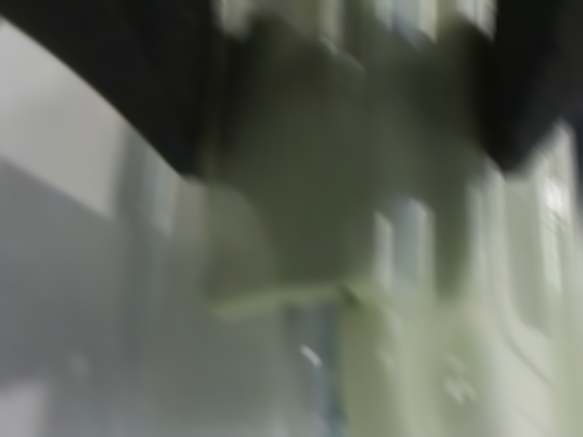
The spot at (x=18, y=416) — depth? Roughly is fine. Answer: 11 cm.
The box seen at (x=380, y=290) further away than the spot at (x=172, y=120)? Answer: Nope.
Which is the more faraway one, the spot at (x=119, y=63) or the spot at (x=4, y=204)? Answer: The spot at (x=4, y=204).
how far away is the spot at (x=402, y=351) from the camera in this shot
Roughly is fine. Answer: 8 cm.
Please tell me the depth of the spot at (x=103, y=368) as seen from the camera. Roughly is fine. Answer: 12 cm.
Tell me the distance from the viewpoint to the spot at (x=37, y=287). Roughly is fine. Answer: 12 cm.
